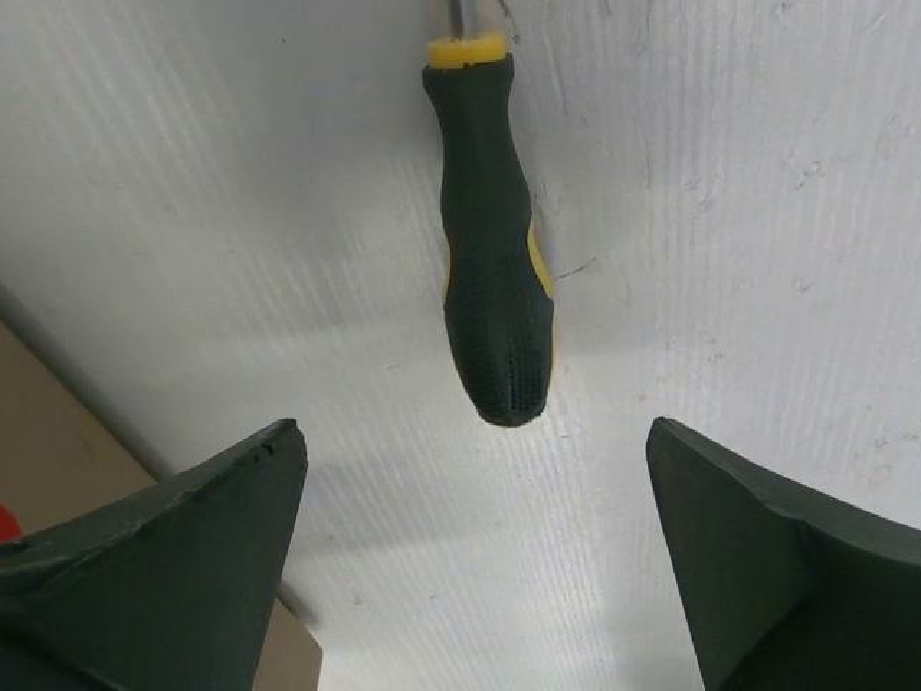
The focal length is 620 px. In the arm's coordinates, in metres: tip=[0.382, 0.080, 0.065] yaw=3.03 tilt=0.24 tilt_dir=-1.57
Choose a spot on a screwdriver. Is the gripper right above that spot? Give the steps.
Screwdriver: at (491, 288)
Where the gripper would land: (480, 376)
Error right in the picture ≈ 0.003 m
Error up in the picture ≈ 0.025 m
Picture right, in the arm's axes = (cos(yaw), sin(yaw)) = (cos(3.03), sin(3.03)) = (-0.994, 0.111)
Picture up, in the arm's axes = (-sin(yaw), cos(yaw)) = (-0.111, -0.994)
Move = error right × picture right + error up × picture up = 0.003 × (-0.994, 0.111) + 0.025 × (-0.111, -0.994) = (-0.006, -0.025) m
Target = tip + move = (0.382, 0.080) + (-0.006, -0.025) = (0.376, 0.055) m
Distance to move = √((-0.006)² + (-0.025)²) = 0.026 m
Lined up (within 0.02 m)? 0.026 ≥ 0.02, so no
